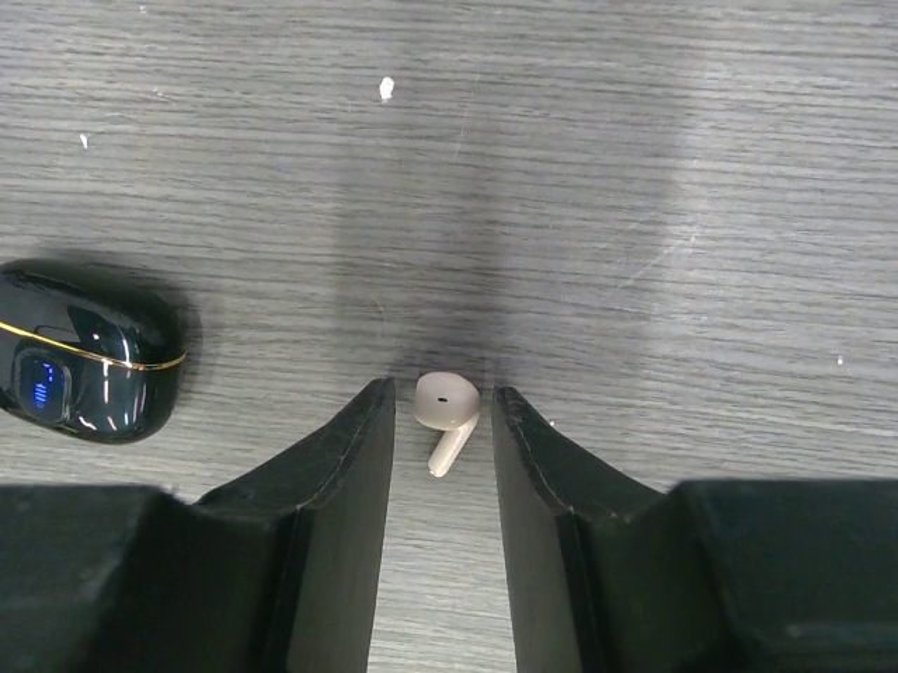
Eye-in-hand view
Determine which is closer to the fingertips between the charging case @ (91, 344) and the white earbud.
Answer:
the white earbud
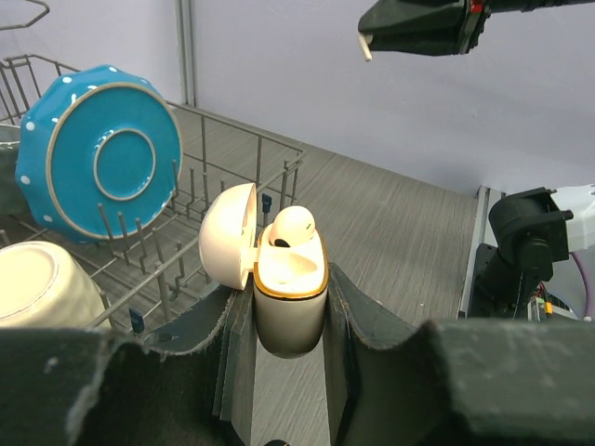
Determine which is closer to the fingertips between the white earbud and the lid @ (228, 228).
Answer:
the white earbud
